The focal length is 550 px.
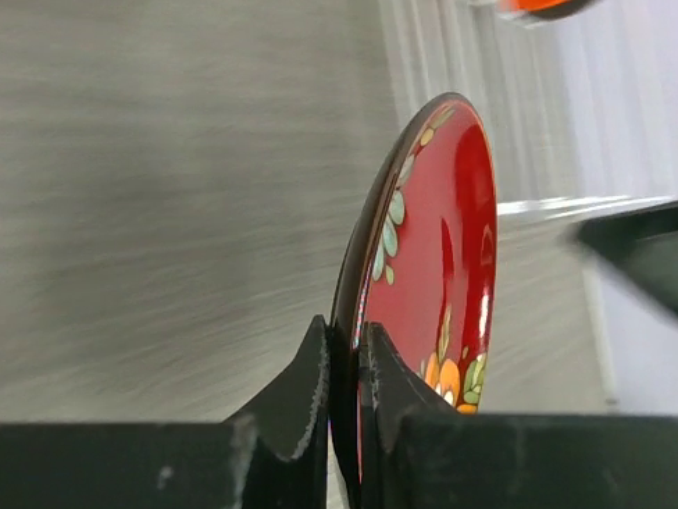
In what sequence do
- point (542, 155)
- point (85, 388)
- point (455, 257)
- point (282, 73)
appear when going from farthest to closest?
point (542, 155), point (282, 73), point (85, 388), point (455, 257)

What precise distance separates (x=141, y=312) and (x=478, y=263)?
0.16 meters

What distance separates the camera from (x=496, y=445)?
33 millimetres

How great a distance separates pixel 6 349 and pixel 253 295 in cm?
12.3

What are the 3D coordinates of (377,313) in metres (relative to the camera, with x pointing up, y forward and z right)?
(-0.018, 0.170, 0.012)

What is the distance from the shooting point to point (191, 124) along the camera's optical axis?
0.974 ft

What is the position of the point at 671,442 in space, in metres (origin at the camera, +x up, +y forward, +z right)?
(-0.012, 0.033, 0.021)

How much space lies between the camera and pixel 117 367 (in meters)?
0.25

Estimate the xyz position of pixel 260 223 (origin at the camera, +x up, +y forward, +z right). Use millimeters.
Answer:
(18, 320, -45)

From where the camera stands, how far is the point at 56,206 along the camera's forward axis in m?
0.24

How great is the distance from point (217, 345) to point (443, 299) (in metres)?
0.13

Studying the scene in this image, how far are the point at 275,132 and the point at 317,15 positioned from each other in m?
0.10

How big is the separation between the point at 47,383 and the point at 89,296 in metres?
0.04

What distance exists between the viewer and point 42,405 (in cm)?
22.8

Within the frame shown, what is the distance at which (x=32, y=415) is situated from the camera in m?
0.22

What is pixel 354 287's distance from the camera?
0.427ft

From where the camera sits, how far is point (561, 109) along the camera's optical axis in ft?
2.22

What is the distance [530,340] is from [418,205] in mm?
401

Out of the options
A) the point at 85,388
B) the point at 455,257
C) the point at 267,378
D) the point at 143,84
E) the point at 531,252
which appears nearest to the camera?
the point at 455,257

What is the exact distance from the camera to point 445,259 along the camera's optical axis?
0.21 meters

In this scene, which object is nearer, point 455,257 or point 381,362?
point 381,362

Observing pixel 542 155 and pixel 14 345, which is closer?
pixel 14 345
